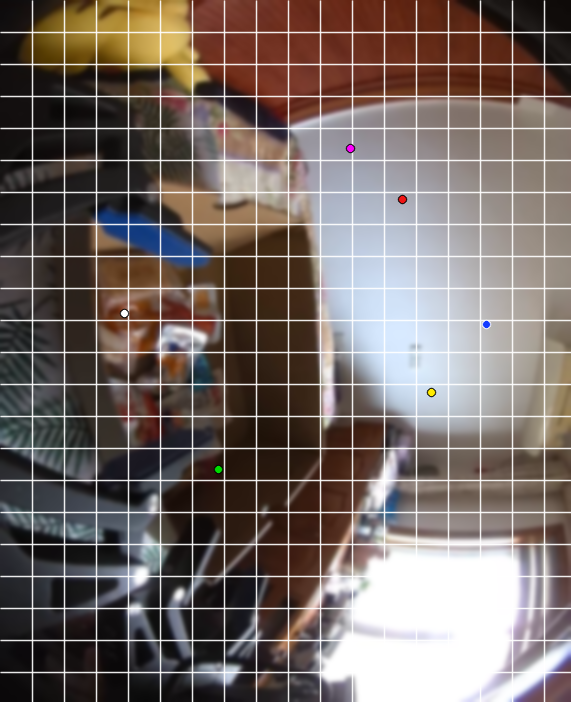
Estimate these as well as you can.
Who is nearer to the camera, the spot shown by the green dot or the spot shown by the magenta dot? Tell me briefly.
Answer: the spot shown by the green dot
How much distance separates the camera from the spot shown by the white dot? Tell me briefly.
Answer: I'd say 21.3 centimeters.
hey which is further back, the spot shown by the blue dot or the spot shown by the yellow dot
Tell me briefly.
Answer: The more distant is the spot shown by the yellow dot.
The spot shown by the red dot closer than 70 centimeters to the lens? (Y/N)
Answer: N.
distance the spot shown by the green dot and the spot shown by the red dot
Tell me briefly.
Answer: roughly 189.2 centimeters
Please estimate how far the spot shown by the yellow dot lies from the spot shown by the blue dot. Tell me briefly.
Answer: Best guess: 66.1 centimeters.
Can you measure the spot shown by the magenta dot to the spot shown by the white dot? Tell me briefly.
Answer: Straight line: 205.1 centimeters.
